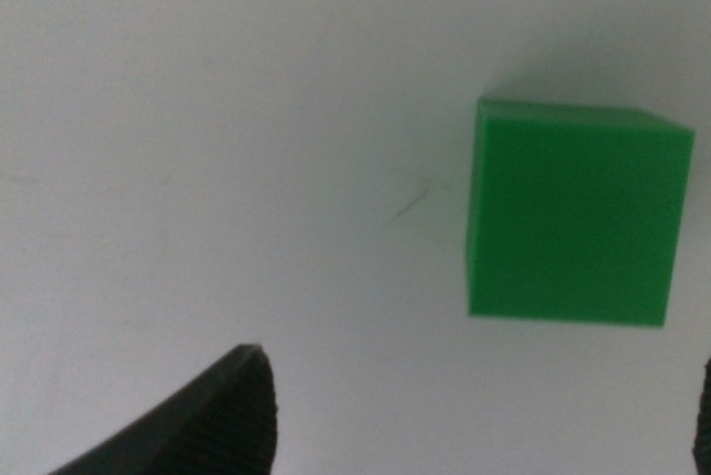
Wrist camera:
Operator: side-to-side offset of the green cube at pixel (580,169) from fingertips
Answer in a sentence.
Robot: Lining my fingers up with the green cube at pixel (580,169) takes a sideways move of 0.9 inches to the right.
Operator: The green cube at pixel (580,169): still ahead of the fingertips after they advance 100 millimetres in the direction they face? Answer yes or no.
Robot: no
